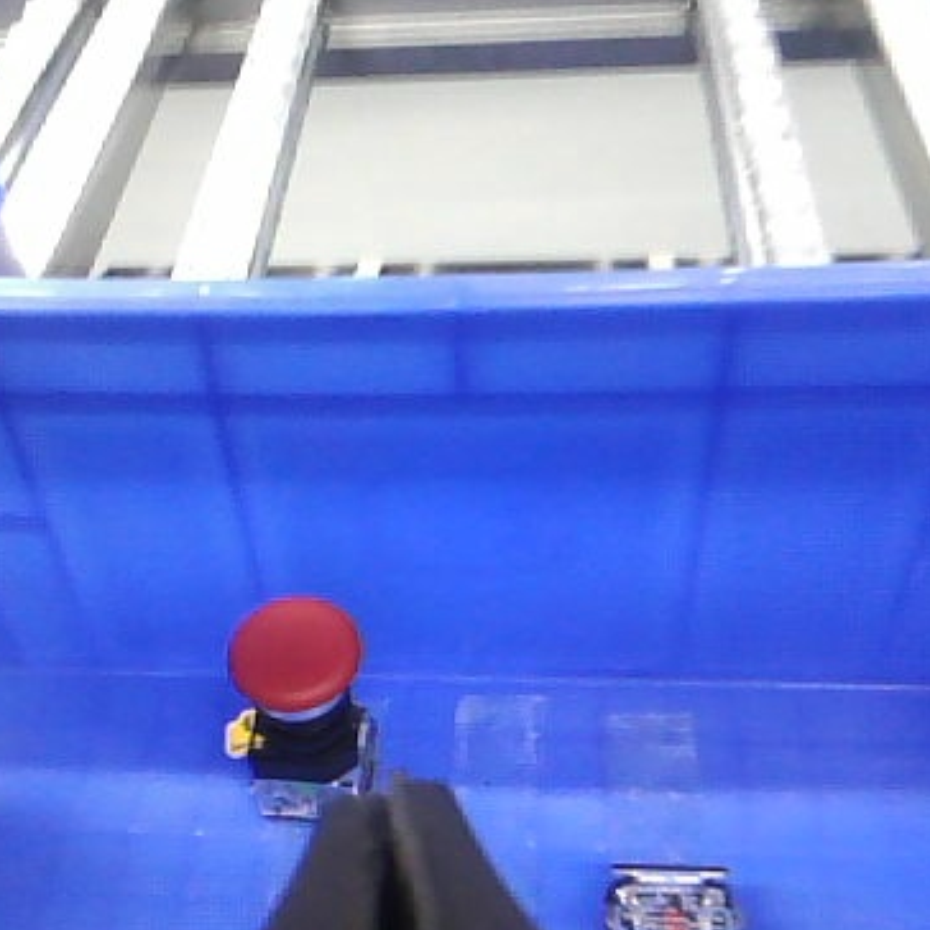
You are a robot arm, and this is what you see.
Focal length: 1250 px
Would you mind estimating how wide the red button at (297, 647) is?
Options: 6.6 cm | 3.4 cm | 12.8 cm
3.4 cm
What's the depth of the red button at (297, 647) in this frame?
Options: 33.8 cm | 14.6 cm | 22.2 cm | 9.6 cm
33.8 cm
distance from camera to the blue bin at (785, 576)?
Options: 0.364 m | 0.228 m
0.364 m
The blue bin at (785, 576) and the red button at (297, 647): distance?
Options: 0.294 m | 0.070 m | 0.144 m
0.144 m
